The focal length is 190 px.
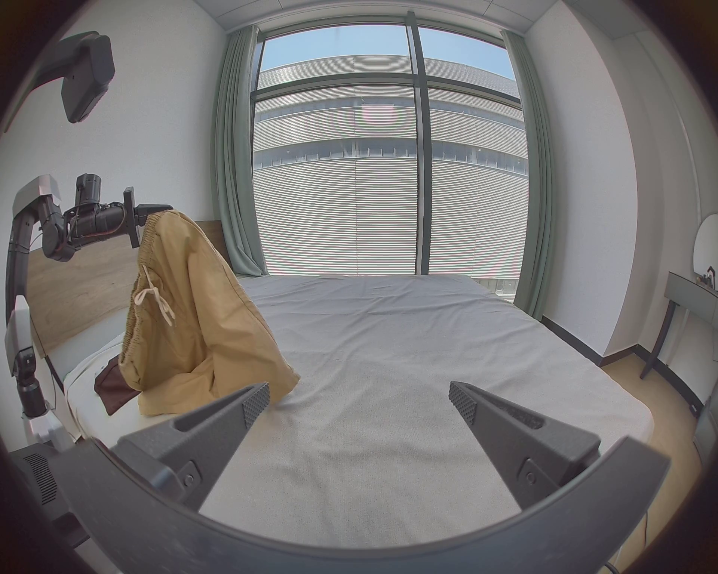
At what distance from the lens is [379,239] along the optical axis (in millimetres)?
1526

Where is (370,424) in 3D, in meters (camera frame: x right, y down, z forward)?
(0.024, 0.268, 0.331)

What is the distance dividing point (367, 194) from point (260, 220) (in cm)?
90.3

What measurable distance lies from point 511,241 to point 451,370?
1479mm

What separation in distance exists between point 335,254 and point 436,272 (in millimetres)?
820

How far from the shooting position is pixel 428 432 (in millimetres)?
301

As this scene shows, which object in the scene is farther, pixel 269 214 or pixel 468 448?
pixel 269 214

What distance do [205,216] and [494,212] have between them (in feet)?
7.535

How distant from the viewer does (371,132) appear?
4.190 ft

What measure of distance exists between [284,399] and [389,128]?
180.5 cm

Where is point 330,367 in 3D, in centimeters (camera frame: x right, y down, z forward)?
(-7.5, 21.6, 50.0)

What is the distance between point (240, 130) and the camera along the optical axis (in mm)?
1095

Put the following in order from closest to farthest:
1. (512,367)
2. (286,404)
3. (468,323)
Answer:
(286,404) < (512,367) < (468,323)

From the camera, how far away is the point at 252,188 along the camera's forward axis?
4.216 ft

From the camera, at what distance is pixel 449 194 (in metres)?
1.296

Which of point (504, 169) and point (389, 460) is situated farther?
point (504, 169)

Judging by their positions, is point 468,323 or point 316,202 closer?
point 468,323

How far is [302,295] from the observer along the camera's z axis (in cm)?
104.9

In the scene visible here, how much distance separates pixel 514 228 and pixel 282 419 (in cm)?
190.1

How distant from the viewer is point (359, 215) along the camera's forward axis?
57.86 inches

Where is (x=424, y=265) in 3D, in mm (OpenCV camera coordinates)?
(509, -167, 1442)

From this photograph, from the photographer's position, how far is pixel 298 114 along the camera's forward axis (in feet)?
4.011

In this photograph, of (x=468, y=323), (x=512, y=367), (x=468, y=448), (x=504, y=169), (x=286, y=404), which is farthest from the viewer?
(x=504, y=169)
